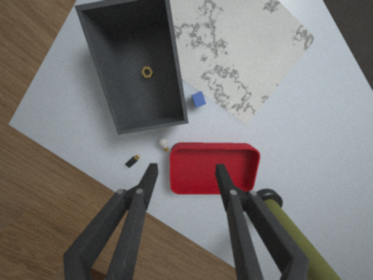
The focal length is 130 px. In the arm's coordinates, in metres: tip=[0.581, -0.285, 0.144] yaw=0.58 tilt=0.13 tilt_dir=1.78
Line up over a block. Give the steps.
Block: at (198, 99)
Spot straight below the gripper: (183, 127)
Offset right in the image ≈ 0.030 m
Offset up in the image ≈ 0.066 m
Image right, in the arm's axes = (cos(yaw), sin(yaw)) = (cos(0.58), sin(0.58)) = (0.836, 0.548)
Image up, in the arm's axes = (-sin(yaw), cos(yaw)) = (-0.548, 0.836)
Move = offset right × image right + offset up × image up = 0.030 × (0.836, 0.548) + 0.066 × (-0.548, 0.836) = (-0.011, 0.072) m
Goal = tip + move = (0.581, -0.285) + (-0.011, 0.072) = (0.570, -0.213) m
Distance to move = √((-0.011)² + 0.072²) = 0.073 m
Lined up already (within 0.02 m)? 0.073 ≥ 0.02, so no
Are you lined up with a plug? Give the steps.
Plug: at (132, 160)
Spot straight below the gripper: (183, 127)
Offset right in the image ≈ -0.129 m
Offset up in the image ≈ -0.083 m
Image right, in the arm's axes = (cos(yaw), sin(yaw)) = (cos(0.58), sin(0.58)) = (0.836, 0.548)
Image up, in the arm's axes = (-sin(yaw), cos(yaw)) = (-0.548, 0.836)
Move = offset right × image right + offset up × image up = -0.129 × (0.836, 0.548) + (-0.083) × (-0.548, 0.836) = (-0.062, -0.140) m
Goal = tip + move = (0.581, -0.285) + (-0.062, -0.140) = (0.519, -0.425) m
Distance to move = √((-0.062)² + (-0.140)²) = 0.153 m
Lined up (within 0.02 m)? 0.153 ≥ 0.02, so no
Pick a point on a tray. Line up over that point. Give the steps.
Tray: at (202, 166)
Spot straight below the gripper: (183, 127)
Offset right in the image ≈ 0.047 m
Offset up in the image ≈ -0.106 m
Image right, in the arm's axes = (cos(yaw), sin(yaw)) = (cos(0.58), sin(0.58)) = (0.836, 0.548)
Image up, in the arm's axes = (-sin(yaw), cos(yaw)) = (-0.548, 0.836)
Move = offset right × image right + offset up × image up = 0.047 × (0.836, 0.548) + (-0.106) × (-0.548, 0.836) = (0.097, -0.063) m
Goal = tip + move = (0.581, -0.285) + (0.097, -0.063) = (0.678, -0.348) m
Distance to move = √(0.097² + (-0.063)²) = 0.116 m
Lined up already (within 0.02 m)? 0.116 ≥ 0.02, so no
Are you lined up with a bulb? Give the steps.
Bulb: at (163, 143)
Spot straight below the gripper: (183, 127)
Offset right in the image ≈ -0.049 m
Offset up in the image ≈ -0.034 m
Image right, in the arm's axes = (cos(yaw), sin(yaw)) = (cos(0.58), sin(0.58)) = (0.836, 0.548)
Image up, in the arm's axes = (-sin(yaw), cos(yaw)) = (-0.548, 0.836)
Move = offset right × image right + offset up × image up = -0.049 × (0.836, 0.548) + (-0.034) × (-0.548, 0.836) = (-0.022, -0.055) m
Goal = tip + move = (0.581, -0.285) + (-0.022, -0.055) = (0.559, -0.340) m
Distance to move = √((-0.022)² + (-0.055)²) = 0.059 m
Lined up (within 0.02 m)? 0.059 ≥ 0.02, so no
